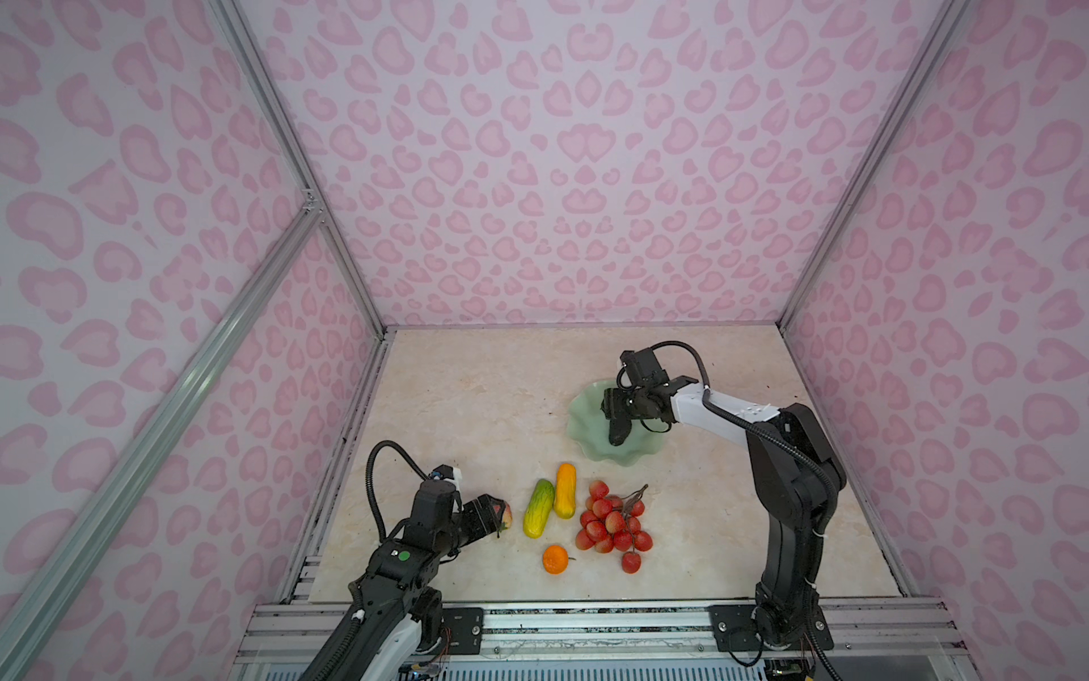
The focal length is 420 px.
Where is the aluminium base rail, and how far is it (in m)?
(916, 634), 0.740 m
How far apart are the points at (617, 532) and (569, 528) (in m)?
0.108
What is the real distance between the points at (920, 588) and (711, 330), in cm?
72.0
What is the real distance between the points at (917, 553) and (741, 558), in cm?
34.3
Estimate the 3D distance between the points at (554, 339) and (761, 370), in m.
0.564
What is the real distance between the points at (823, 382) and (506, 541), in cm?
89.9
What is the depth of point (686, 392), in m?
0.700
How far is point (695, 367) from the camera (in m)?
1.142
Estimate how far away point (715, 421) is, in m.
0.634
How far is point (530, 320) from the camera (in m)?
1.266
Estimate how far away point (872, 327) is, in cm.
95.2
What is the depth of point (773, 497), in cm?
54.2
